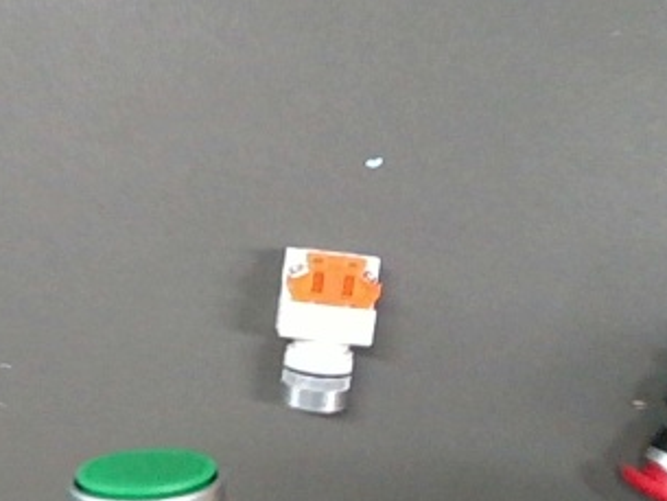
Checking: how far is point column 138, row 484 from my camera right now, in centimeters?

Depth: 13 centimeters.

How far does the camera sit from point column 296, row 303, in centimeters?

I'd estimate 33 centimeters.

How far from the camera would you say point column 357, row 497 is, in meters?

I'd estimate 0.36 meters.

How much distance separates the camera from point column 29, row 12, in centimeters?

Roughly 34 centimeters from the viewpoint.

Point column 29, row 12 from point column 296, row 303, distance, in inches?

Straight line: 6 inches.

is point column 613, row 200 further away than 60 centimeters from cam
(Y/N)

N

